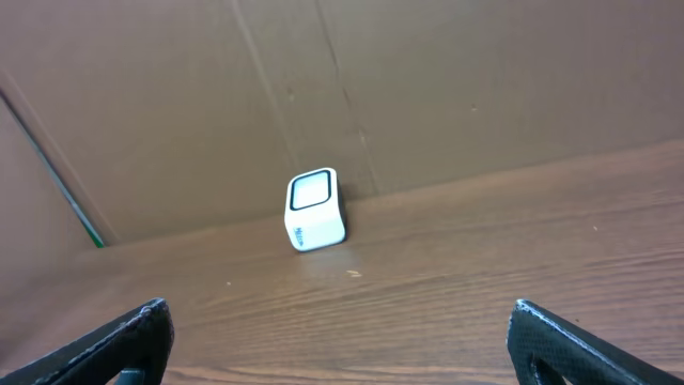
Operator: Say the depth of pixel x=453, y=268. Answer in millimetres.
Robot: about 402 millimetres
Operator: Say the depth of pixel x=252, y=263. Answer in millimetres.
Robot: about 580 millimetres
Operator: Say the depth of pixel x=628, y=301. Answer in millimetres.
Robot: about 291 millimetres
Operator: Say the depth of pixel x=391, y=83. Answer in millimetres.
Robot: about 567 millimetres
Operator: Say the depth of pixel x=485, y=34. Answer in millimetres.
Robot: about 497 millimetres
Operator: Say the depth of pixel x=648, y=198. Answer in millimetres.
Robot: about 396 millimetres
